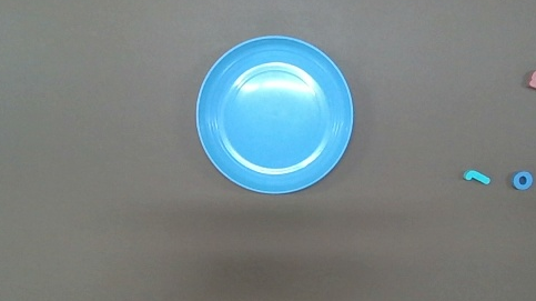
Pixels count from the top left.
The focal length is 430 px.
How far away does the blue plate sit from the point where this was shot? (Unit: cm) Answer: 56.1 centimeters
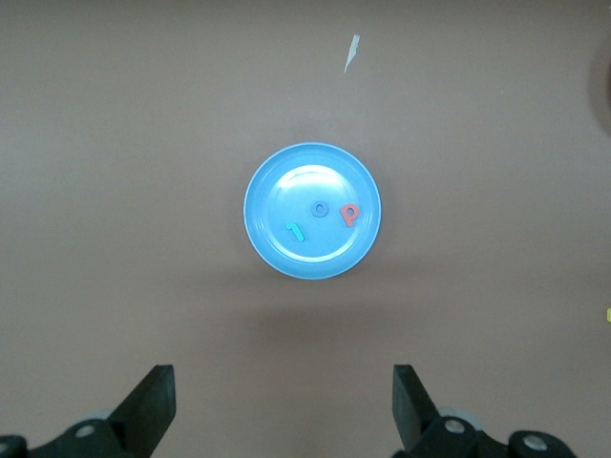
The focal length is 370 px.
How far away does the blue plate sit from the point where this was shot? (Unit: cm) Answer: 54.9 centimeters
